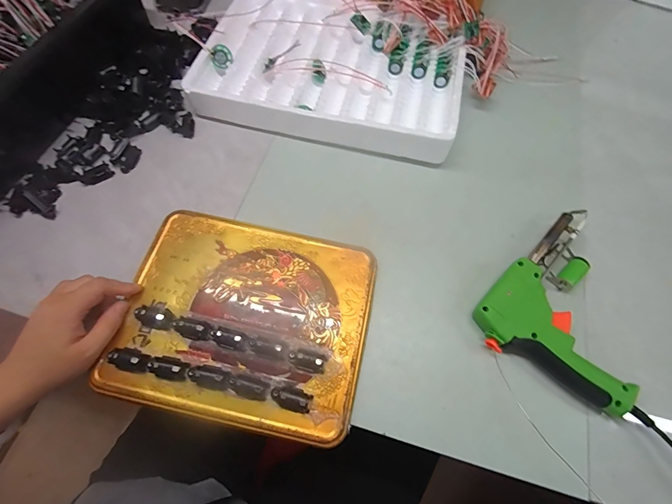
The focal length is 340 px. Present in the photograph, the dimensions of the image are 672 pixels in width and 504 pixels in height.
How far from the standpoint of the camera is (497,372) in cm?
32.5

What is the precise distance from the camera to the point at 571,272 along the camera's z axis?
14.32 inches

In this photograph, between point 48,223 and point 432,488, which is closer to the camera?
point 48,223

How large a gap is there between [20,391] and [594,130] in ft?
2.35

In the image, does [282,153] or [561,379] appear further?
[282,153]

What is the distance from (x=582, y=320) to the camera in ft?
1.18

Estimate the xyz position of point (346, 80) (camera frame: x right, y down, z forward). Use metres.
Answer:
(0.013, -0.233, 0.459)

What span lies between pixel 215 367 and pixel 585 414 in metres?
0.35

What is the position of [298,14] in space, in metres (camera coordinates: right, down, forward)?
(-0.058, -0.358, 0.509)

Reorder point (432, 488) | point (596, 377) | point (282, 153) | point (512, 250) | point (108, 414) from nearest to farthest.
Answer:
point (596, 377) → point (512, 250) → point (282, 153) → point (108, 414) → point (432, 488)

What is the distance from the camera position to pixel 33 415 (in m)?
0.76

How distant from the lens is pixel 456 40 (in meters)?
0.46

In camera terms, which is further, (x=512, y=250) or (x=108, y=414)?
(x=108, y=414)

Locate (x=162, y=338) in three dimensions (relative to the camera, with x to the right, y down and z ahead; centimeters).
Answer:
(-16.5, 8.2, 32.1)

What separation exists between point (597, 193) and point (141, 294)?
21.59 inches

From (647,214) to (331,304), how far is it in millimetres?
427

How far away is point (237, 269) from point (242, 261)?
0.01 meters

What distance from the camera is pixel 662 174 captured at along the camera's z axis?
454 millimetres

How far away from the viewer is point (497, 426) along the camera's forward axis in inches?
12.34

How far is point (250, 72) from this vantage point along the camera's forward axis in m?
0.45

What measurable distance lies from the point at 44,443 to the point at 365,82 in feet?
3.21

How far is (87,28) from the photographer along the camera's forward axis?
15.82 inches

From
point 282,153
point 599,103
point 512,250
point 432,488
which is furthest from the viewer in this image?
point 432,488
